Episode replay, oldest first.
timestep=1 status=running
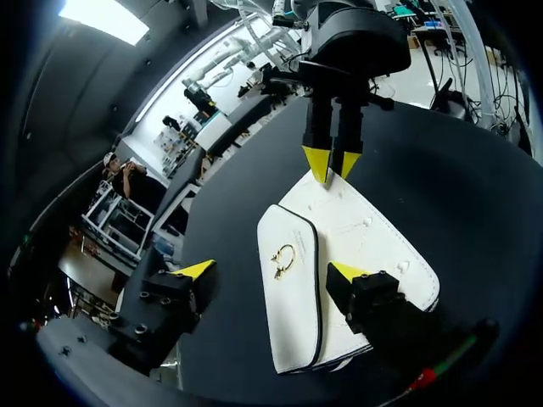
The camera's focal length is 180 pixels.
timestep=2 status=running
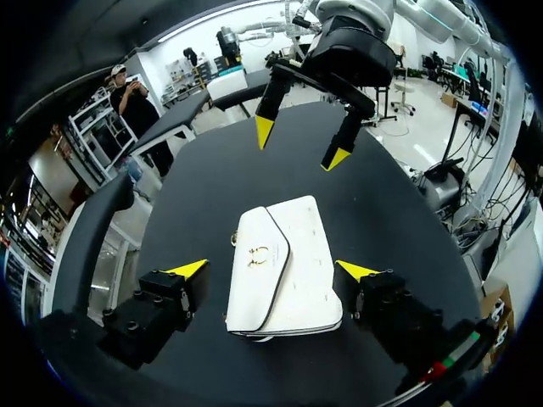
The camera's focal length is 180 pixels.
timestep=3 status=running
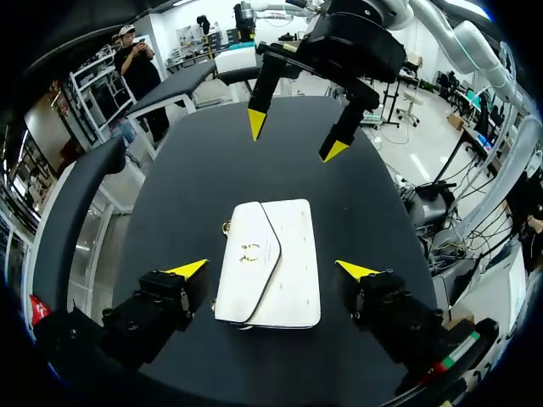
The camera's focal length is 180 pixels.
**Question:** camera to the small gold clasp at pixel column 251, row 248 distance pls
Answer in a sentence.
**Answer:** The camera sees the small gold clasp at pixel column 251, row 248 at a depth of 24.3 cm.

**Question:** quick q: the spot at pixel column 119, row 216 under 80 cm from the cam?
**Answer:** No.

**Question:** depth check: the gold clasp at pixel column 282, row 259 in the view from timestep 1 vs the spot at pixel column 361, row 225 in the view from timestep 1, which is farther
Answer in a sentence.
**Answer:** When the gold clasp at pixel column 282, row 259 in the view from timestep 1 and the spot at pixel column 361, row 225 in the view from timestep 1 are compared by camera distance, the farther is the gold clasp at pixel column 282, row 259 in the view from timestep 1.

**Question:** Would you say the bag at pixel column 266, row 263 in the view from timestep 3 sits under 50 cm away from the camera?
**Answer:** Yes.

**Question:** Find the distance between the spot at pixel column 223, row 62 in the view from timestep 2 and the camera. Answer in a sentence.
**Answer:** The camera sees the spot at pixel column 223, row 62 in the view from timestep 2 at a depth of 362.2 cm.

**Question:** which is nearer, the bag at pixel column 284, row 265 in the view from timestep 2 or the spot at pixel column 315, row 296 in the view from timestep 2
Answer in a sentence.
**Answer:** Of the bag at pixel column 284, row 265 in the view from timestep 2 and the spot at pixel column 315, row 296 in the view from timestep 2, the camera is closer to the spot at pixel column 315, row 296 in the view from timestep 2.

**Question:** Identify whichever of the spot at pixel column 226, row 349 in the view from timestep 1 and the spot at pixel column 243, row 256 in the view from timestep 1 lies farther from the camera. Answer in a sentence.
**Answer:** Between the spot at pixel column 243, row 256 in the view from timestep 1 and the spot at pixel column 226, row 349 in the view from timestep 1, the one that lies farther from the camera is the spot at pixel column 243, row 256 in the view from timestep 1.

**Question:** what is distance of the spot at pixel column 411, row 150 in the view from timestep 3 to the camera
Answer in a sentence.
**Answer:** Looking through the camera, the spot at pixel column 411, row 150 in the view from timestep 3 is about 163.2 cm away.

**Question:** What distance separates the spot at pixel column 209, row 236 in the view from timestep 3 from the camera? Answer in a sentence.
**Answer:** The camera is separated from the spot at pixel column 209, row 236 in the view from timestep 3 by 33.6 cm.

